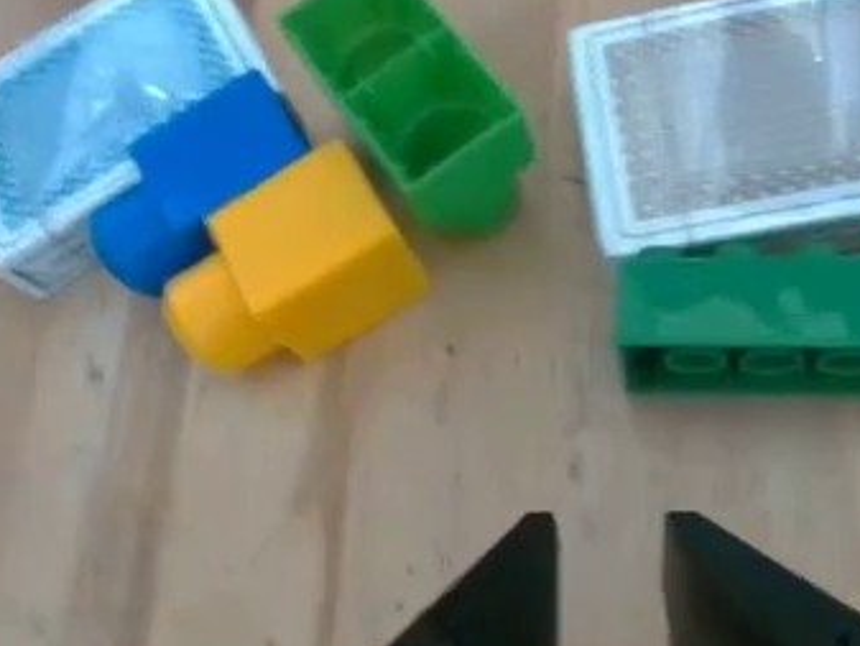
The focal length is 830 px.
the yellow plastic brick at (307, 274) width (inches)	2.2
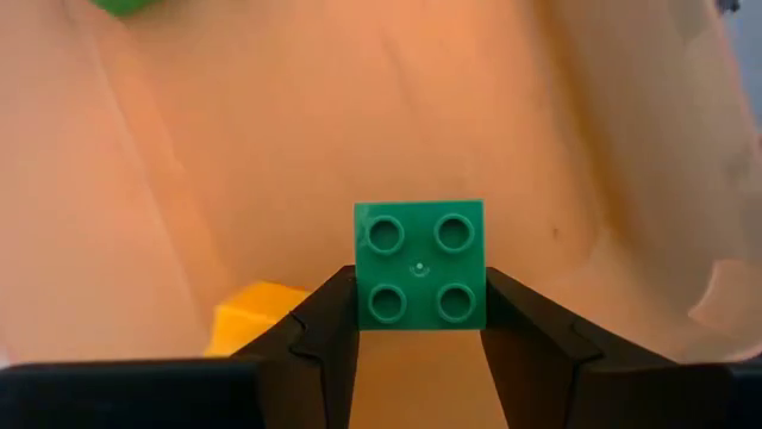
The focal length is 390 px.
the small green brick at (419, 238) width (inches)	1.2
